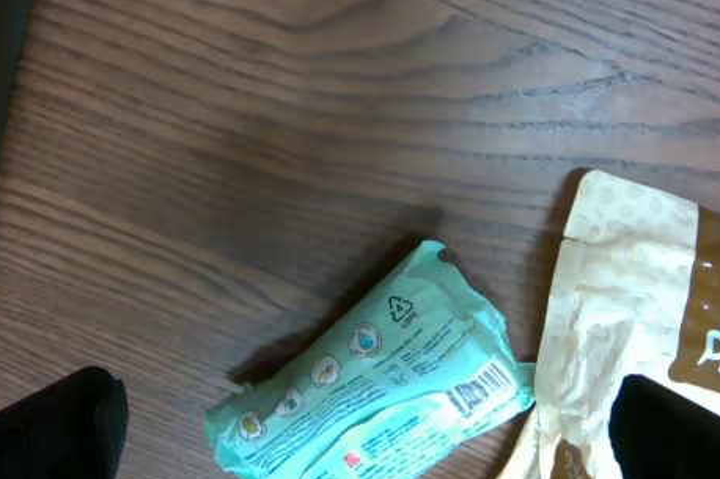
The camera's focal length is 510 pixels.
fingertip closer (the teal packet or the pouch): The teal packet.
